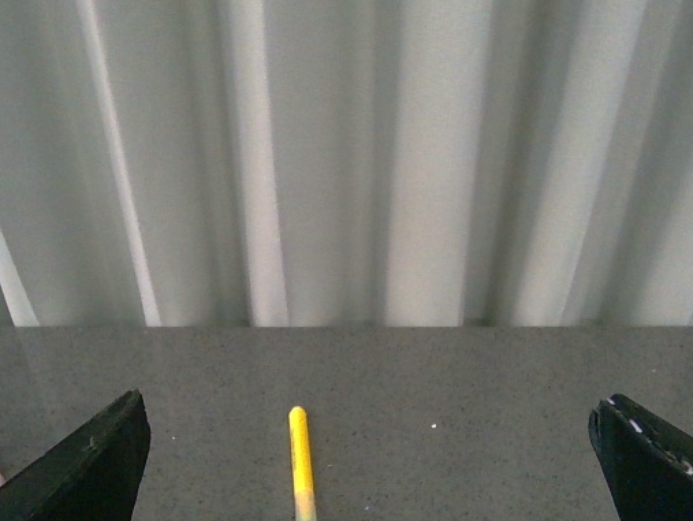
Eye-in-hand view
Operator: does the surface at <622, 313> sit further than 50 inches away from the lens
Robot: no
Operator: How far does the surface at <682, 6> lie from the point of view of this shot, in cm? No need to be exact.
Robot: approx. 54 centimeters
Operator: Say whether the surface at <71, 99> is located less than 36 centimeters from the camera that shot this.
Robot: no
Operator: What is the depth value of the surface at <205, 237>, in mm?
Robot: approx. 640 millimeters
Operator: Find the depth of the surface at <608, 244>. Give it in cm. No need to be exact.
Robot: approx. 66 centimeters
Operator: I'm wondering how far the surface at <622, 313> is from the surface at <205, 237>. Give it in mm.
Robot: approx. 530 millimeters
